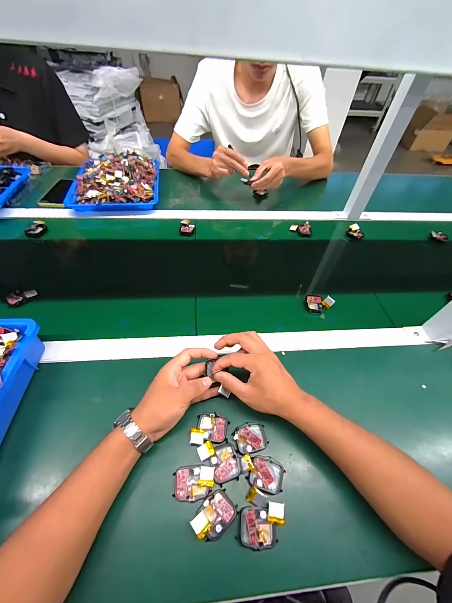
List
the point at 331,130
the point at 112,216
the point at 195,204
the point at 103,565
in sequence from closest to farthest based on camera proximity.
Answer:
the point at 103,565 < the point at 112,216 < the point at 195,204 < the point at 331,130

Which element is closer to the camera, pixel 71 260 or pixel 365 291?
pixel 365 291

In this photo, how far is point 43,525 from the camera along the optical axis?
0.738 ft

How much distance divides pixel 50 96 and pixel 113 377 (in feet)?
3.14

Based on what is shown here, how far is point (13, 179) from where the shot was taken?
2.340 ft

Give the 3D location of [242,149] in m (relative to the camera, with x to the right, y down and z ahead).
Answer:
(0.062, -0.553, 0.937)

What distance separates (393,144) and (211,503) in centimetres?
80.8

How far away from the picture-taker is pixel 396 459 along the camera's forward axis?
0.27 metres

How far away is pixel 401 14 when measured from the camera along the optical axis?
0.564ft

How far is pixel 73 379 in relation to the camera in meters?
0.39

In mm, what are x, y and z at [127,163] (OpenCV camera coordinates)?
(-292, -401, 756)

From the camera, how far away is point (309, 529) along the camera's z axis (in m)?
0.28

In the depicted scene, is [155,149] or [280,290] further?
[155,149]

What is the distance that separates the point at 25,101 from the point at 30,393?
0.95 m

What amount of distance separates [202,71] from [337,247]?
0.69 metres

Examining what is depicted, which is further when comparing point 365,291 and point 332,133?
point 332,133

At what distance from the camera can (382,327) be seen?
49.7cm

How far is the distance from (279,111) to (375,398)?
2.964ft

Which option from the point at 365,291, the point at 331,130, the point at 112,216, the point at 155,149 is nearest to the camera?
the point at 112,216

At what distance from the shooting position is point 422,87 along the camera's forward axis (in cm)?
51.3

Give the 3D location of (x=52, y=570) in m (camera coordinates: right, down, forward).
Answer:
(-0.165, 0.257, 0.215)

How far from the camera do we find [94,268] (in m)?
1.16

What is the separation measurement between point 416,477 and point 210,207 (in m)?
0.79
